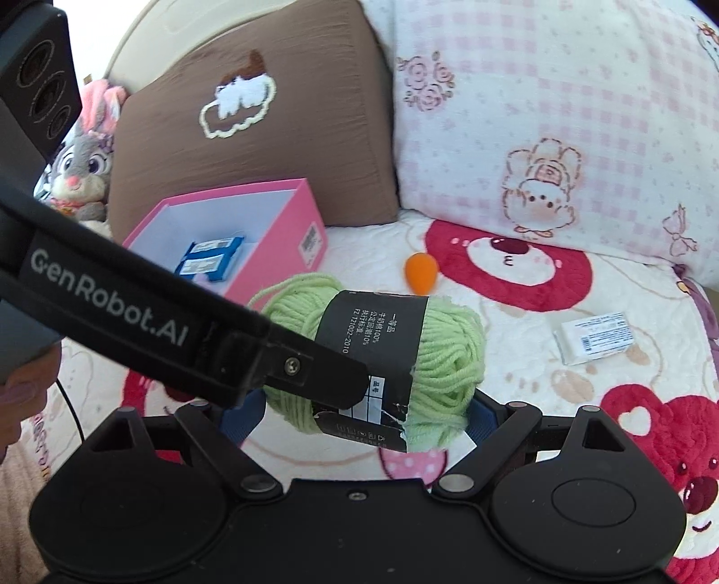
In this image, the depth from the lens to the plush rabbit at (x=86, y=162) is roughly 521mm.
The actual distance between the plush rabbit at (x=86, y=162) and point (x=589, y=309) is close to 966mm.
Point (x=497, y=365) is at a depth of 300mm.
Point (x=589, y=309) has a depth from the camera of 310mm.
